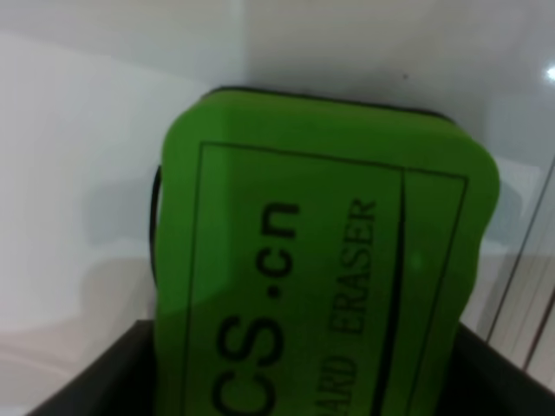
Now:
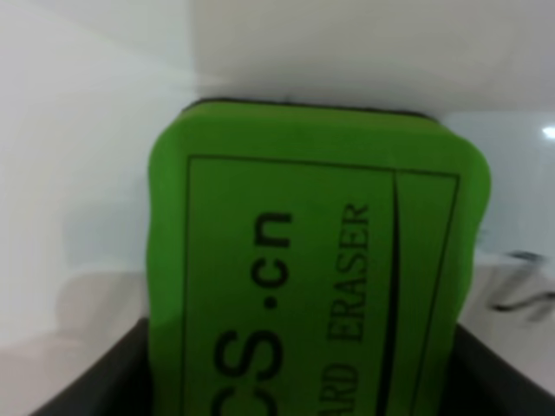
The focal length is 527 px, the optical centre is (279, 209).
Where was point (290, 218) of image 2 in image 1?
moved
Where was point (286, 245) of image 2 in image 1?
moved
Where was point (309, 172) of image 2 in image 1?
moved
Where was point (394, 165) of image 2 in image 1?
moved
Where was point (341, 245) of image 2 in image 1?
moved
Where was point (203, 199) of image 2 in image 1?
moved
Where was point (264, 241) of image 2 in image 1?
moved
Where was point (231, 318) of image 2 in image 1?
moved
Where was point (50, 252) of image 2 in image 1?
out of view
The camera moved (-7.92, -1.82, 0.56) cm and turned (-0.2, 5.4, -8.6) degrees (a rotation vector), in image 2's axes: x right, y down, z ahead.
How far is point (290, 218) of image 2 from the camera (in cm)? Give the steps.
Match in image 1: it moved, so can't triangulate
Depth: about 9.2 cm
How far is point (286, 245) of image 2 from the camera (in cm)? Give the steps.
Match in image 1: it moved, so can't triangulate
Depth: about 9.3 cm
